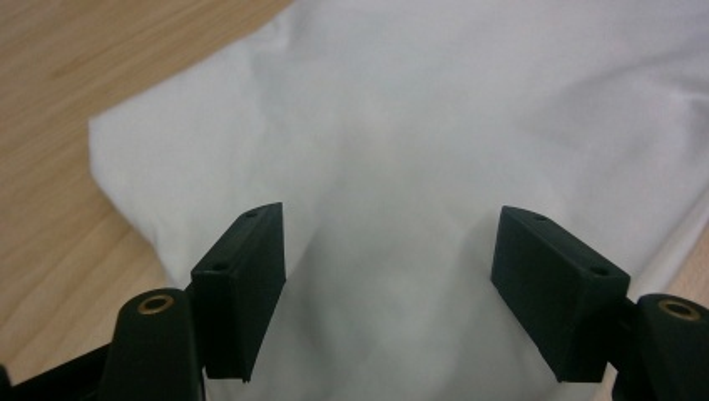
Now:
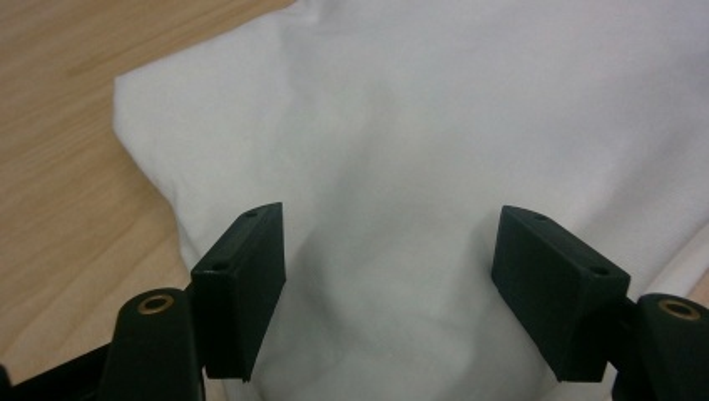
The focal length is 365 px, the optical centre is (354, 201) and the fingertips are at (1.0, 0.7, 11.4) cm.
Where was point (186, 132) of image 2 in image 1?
[151, 123]
